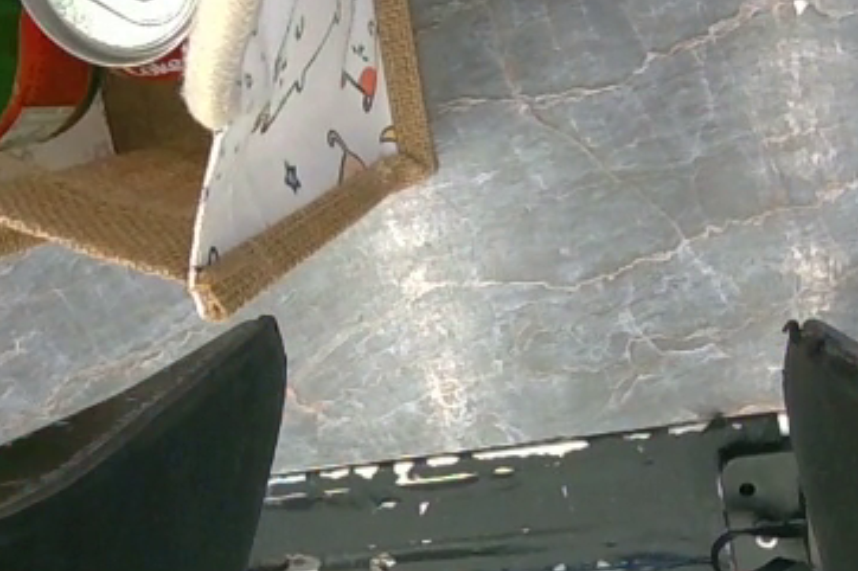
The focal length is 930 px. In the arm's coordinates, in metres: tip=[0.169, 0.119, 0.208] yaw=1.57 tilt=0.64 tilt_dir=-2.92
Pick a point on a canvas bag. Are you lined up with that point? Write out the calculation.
Canvas bag: pixel (129, 209)
Where the gripper would land if it went straight down: (622, 154)
Gap right in the image: about -0.111 m
Gap up in the image: about 0.006 m (as if seen from straight overhead; perspective puts the point's pixel below the landing spot)
Image right, in the arm's axes = (cos(yaw), sin(yaw)) = (cos(1.57), sin(1.57)) = (0.001, 1.000)
Image up, in the arm's axes = (-sin(yaw), cos(yaw)) = (-1.000, 0.001)
Move = gap right * image right + gap up * image up = -0.111 * (0.001, 1.000) + 0.006 * (-1.000, 0.001) = (-0.006, -0.111) m
Goal = tip + move = (0.169, 0.119) + (-0.006, -0.111) = (0.163, 0.008) m
Length of the move = sqrt((-0.006)^2 + (-0.111)^2) = 0.111 m
Lined up (within 0.02 m)? 0.111 >= 0.02, so no
